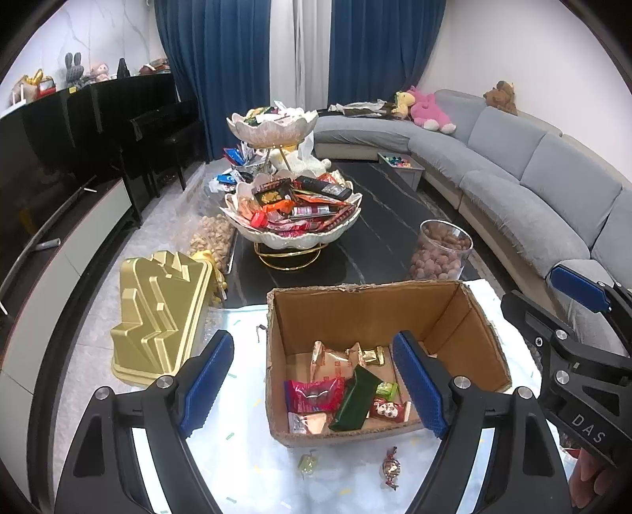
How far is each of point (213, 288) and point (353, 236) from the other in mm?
350

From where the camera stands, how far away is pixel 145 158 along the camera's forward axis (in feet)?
4.266

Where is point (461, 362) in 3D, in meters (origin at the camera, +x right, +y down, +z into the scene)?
(0.189, 0.120, 0.252)

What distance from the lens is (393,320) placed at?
29.7 centimetres

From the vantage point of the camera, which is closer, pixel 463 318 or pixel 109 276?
pixel 463 318

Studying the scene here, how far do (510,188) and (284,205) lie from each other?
3.748ft

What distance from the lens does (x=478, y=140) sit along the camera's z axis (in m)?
1.398

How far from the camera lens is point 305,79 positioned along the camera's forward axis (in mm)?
1850

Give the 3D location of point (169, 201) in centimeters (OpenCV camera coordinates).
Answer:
(-112.3, -52.6, 160.5)

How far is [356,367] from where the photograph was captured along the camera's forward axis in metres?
0.282

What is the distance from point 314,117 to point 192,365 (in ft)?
1.578

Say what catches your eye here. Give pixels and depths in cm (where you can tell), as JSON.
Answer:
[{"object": "grey sofa", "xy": [514, 166]}, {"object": "dark green pack", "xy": [354, 399], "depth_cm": 25.9}, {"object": "gold lidded container", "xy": [162, 316], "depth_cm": 23.8}, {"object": "two-tier shell bowl stand", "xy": [292, 214], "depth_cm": 43.4}, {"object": "open cardboard box", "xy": [466, 316], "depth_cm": 24.8}]

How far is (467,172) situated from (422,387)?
134.4 centimetres

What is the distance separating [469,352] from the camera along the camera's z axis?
23.7 centimetres

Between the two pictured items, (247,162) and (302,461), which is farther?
(247,162)

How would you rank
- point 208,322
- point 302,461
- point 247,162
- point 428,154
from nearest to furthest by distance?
point 302,461 < point 208,322 < point 247,162 < point 428,154

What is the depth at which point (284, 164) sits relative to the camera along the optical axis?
73.8 centimetres

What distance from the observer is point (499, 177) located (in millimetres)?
984
